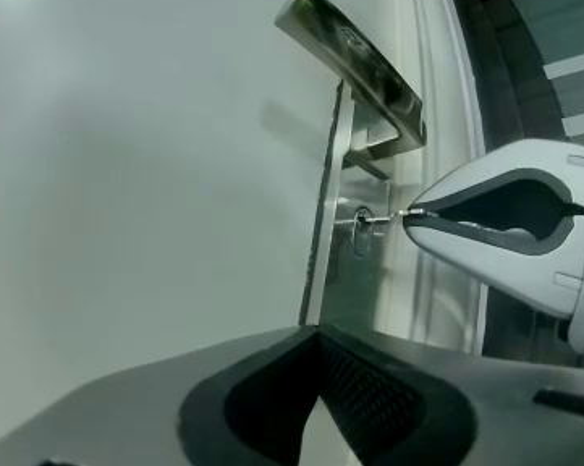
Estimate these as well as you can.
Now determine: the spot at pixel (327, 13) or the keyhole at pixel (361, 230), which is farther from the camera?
the keyhole at pixel (361, 230)
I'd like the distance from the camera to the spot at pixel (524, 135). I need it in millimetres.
328 mm
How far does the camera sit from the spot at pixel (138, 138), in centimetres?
10.7 cm
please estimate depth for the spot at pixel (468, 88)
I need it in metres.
0.266 m
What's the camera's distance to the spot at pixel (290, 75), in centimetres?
15.8 cm
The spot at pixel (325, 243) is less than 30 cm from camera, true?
yes
